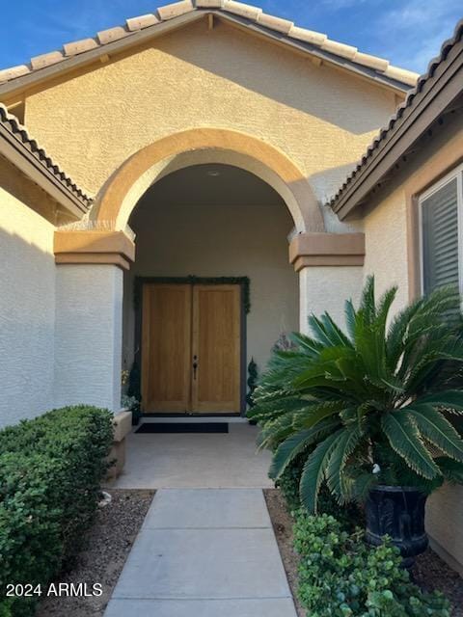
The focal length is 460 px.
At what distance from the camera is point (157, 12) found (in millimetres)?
6703

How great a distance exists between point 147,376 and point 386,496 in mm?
7918

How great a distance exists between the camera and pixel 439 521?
421 centimetres

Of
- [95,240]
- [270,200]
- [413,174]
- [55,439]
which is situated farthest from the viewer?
[270,200]

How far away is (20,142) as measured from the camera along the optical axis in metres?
4.49

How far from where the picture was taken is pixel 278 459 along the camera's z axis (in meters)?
3.84

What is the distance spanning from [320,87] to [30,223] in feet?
15.0

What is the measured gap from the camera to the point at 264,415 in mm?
4391

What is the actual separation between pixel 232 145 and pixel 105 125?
186 centimetres

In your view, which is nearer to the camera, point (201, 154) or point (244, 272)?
point (201, 154)

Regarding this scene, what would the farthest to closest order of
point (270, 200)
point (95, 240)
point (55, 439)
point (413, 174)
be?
point (270, 200)
point (95, 240)
point (413, 174)
point (55, 439)

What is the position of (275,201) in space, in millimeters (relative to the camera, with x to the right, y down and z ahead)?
(1025, -2489, 10633)

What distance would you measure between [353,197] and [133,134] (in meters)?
3.28

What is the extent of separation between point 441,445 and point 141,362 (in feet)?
27.4

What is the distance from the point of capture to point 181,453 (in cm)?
752

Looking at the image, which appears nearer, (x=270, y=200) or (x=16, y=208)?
(x=16, y=208)

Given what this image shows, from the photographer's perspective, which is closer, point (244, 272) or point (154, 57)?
point (154, 57)

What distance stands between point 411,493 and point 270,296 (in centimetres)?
752

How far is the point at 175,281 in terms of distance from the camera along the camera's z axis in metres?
10.9

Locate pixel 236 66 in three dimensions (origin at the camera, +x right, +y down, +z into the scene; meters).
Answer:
(0.08, -3.62, 6.80)

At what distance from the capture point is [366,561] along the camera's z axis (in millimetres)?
2914

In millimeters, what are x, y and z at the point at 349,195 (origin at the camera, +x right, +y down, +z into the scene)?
(1477, -1417, 5691)

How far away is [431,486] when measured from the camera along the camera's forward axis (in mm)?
3408
